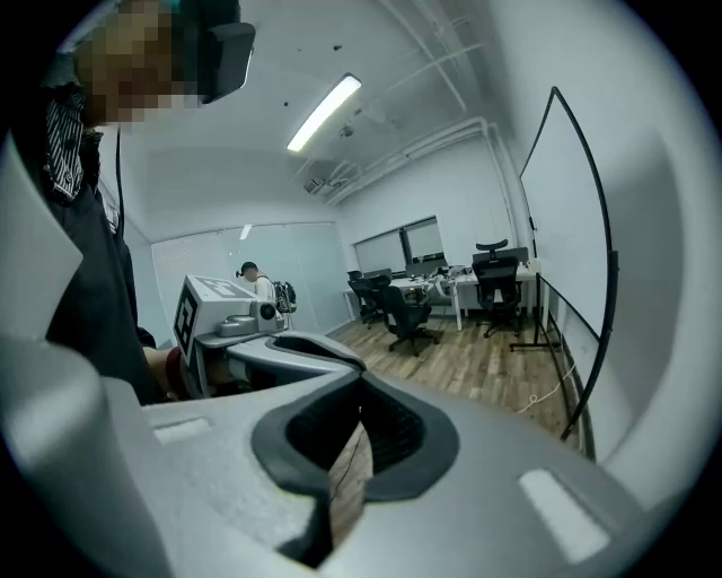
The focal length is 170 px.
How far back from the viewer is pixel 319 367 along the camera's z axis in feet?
0.336

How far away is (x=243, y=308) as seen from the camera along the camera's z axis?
0.156 metres

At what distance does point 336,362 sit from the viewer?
10.5cm

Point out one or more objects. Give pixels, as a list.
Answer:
- whiteboard [565,215]
- person [252,272]
